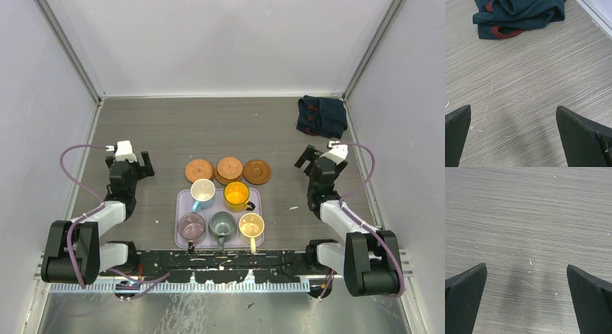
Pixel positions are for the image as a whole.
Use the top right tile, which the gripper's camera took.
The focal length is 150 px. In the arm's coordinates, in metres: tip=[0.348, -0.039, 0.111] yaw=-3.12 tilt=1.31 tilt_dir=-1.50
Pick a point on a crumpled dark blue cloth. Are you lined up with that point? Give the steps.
Crumpled dark blue cloth: at (519, 17)
Spot straight below the gripper: (525, 126)
Gap right in the picture: about 0.000 m
Gap up in the picture: about 0.195 m
Picture right, in the arm's axes = (cos(yaw), sin(yaw)) = (cos(-3.12), sin(-3.12)) = (-1.000, -0.022)
Picture up, in the arm's axes = (-sin(yaw), cos(yaw)) = (0.022, -1.000)
Move = gap right * picture right + gap up * picture up = 0.000 * (-1.000, -0.022) + 0.195 * (0.022, -1.000) = (0.004, -0.195) m
Goal = tip + move = (0.348, -0.039) + (0.004, -0.195) = (0.352, -0.234) m
Length of the move = sqrt(0.004^2 + (-0.195)^2) = 0.195 m
Lined up (within 0.02 m)? 0.195 >= 0.02, so no
